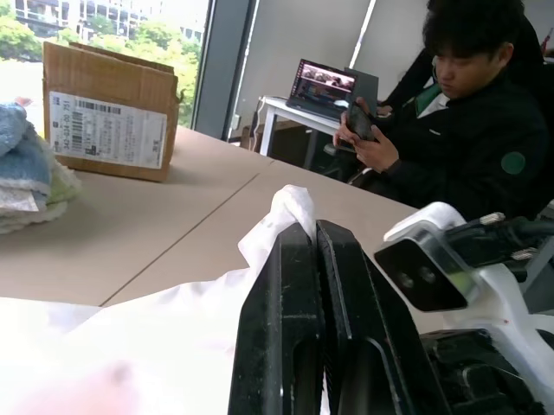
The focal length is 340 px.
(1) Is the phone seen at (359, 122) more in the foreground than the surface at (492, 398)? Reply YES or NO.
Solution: NO
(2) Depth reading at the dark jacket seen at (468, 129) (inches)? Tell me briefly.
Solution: Close to 33.0 in.
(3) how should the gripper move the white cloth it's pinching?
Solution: keep a firm pinch on it and lift slowly so the thin fabric doesn't slip out or snag.
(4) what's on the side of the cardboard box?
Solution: there's a white label with printed text and barcodes on it.
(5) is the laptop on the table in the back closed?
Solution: no, it's open with the screen on
